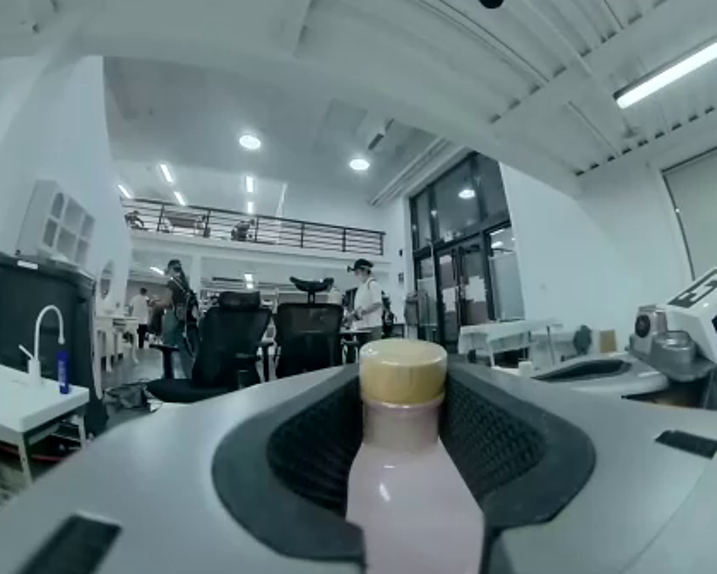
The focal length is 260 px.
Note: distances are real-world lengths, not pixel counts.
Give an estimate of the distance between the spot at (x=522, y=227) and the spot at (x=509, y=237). That's roughly 2.0 ft.
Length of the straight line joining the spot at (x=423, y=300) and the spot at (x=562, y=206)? Best guess: 13.8 ft.
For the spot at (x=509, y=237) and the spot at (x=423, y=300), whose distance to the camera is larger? That would be the spot at (x=423, y=300).
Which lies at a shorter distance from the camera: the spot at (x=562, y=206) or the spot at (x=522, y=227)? Pretty sure it's the spot at (x=562, y=206).
